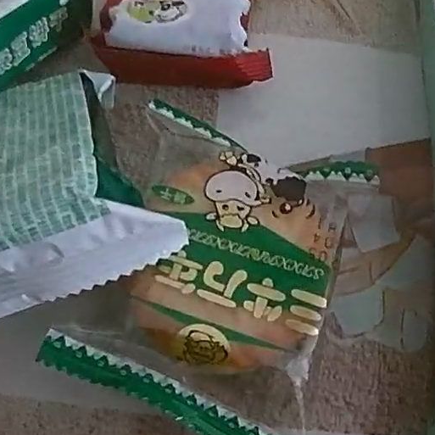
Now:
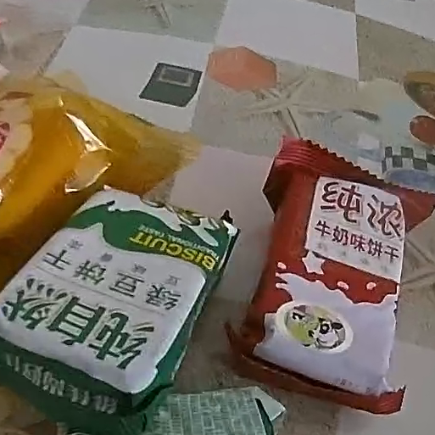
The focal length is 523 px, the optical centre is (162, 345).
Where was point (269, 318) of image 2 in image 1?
[112, 11]
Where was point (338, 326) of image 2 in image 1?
[179, 3]
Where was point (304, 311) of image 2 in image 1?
out of view
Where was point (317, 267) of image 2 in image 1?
out of view
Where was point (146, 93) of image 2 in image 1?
out of view
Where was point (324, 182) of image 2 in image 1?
out of view
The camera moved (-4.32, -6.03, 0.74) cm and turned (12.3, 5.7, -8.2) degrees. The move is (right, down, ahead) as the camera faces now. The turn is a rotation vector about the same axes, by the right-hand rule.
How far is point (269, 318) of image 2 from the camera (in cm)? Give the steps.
Same point in image 1: (112, 11)
Lens distortion: too large to triangulate
Depth by eye ≈ 13.3 cm
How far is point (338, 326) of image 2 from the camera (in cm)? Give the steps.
Same point in image 1: (179, 3)
Lens distortion: too large to triangulate
Depth by eye ≈ 13.2 cm
